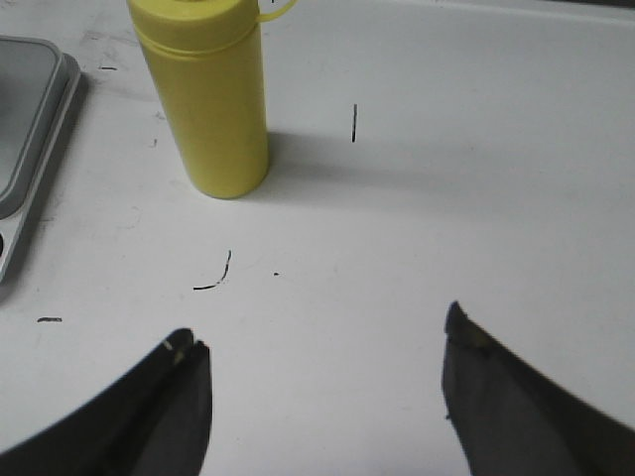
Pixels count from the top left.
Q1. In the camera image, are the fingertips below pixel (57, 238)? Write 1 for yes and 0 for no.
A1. 1

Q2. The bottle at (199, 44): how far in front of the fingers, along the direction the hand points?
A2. 14.5 cm

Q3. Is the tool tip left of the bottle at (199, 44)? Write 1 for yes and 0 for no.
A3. 0

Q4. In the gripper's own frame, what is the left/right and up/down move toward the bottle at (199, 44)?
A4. left: 5.7 cm and up: 7.0 cm

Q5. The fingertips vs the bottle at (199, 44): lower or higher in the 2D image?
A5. lower

